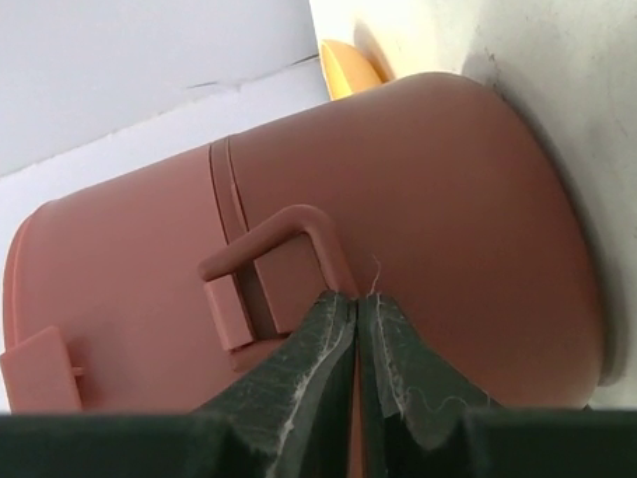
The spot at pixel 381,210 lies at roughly 16.3 centimetres from the camera.
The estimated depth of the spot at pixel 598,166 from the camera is 15.7 centimetres.
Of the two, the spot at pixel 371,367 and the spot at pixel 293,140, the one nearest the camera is the spot at pixel 371,367.
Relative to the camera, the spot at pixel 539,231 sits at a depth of 16.6 centimetres.
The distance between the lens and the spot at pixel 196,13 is 70.8 centimetres.
